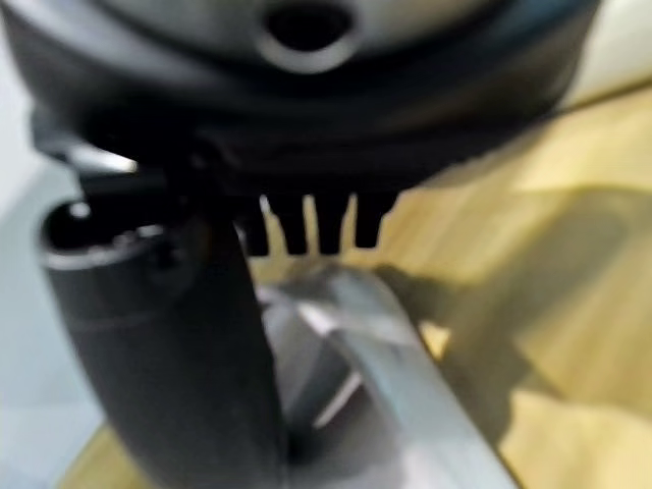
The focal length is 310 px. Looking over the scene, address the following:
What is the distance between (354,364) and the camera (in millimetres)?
101

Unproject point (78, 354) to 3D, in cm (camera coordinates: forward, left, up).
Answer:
(6.4, 5.1, -2.1)

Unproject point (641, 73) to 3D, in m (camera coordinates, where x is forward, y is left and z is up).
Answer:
(0.108, -0.115, 0.065)

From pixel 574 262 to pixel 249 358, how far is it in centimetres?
11.9

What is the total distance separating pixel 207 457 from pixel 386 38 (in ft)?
0.332

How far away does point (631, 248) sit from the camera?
0.099 meters

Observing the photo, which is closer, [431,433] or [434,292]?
[431,433]

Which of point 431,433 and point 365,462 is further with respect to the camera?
point 365,462

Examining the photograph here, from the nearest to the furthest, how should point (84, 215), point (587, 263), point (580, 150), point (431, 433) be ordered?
point (84, 215)
point (431, 433)
point (587, 263)
point (580, 150)

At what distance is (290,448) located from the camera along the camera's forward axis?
5.70 inches

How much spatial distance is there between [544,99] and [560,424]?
0.295ft

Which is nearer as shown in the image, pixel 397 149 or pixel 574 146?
pixel 397 149

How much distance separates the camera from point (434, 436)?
3.48 inches

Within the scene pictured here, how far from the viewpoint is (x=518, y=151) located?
168 mm

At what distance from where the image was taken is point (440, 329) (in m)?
0.141

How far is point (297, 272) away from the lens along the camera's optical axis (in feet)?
0.827

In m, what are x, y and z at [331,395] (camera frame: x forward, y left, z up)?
(0.146, -0.004, -0.068)

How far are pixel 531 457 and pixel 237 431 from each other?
0.086m

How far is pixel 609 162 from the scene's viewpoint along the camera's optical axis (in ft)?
0.400

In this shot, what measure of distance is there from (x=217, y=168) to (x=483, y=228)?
0.465 feet

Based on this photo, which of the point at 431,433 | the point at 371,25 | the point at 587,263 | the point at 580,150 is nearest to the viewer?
the point at 371,25

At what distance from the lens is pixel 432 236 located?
183 mm
